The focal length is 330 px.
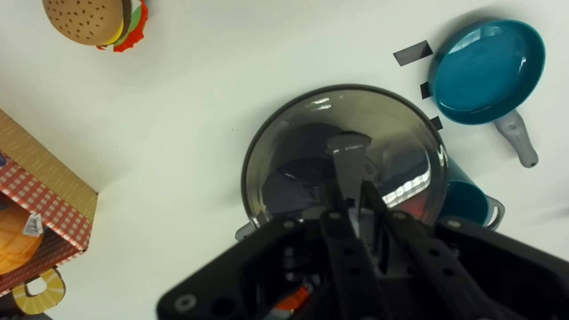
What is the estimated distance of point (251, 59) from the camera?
358mm

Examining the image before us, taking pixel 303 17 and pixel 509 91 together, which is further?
pixel 509 91

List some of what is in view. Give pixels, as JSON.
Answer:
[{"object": "lid", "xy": [382, 128]}]

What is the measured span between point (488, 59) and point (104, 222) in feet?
1.781

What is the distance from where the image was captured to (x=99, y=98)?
37.8 cm

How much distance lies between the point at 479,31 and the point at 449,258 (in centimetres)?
33.7

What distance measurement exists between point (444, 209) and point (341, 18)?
283mm

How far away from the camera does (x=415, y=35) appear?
1.148 ft

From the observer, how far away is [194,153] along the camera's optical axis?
42.0 cm

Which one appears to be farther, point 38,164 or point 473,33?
point 38,164

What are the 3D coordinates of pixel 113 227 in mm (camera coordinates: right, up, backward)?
(-257, -99, -484)

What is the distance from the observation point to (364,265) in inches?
3.62

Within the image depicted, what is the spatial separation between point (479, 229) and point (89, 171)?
0.455 m

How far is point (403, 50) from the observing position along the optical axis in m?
0.357

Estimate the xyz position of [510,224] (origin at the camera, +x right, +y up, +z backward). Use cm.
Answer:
(34.5, -9.7, -50.1)

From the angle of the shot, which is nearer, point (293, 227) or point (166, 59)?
point (293, 227)

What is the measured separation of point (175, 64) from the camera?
359 millimetres

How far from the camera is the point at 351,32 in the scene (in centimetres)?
34.6
